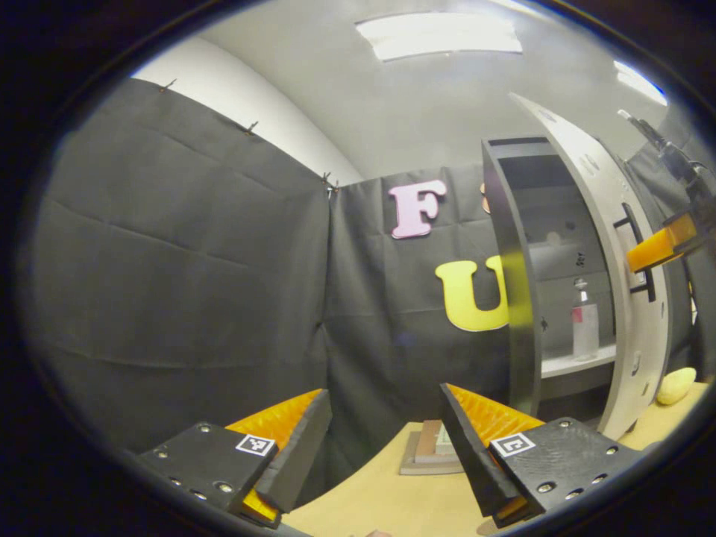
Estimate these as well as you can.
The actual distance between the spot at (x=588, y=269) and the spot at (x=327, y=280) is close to 1139 millimeters.
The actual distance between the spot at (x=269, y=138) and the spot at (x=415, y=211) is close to 1197 millimeters.
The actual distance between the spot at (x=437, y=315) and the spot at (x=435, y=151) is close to 2297 millimeters.
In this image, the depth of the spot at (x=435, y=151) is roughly 2310 millimeters.
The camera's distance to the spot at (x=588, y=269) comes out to 520 millimeters.
